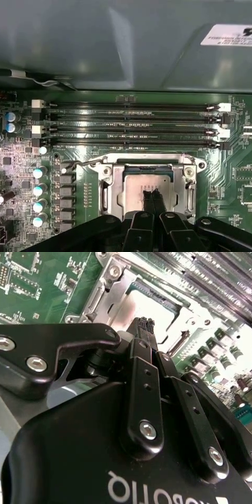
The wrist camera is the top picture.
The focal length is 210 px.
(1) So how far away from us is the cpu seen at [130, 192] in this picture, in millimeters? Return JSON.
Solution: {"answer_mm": 174}
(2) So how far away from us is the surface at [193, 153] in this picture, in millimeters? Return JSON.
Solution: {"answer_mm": 178}
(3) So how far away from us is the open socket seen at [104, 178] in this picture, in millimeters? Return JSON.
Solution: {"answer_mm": 180}
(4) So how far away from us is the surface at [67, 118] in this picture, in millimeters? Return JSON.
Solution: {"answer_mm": 182}
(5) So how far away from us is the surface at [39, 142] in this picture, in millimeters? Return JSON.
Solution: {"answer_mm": 167}
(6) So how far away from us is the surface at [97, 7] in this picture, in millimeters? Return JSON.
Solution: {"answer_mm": 63}
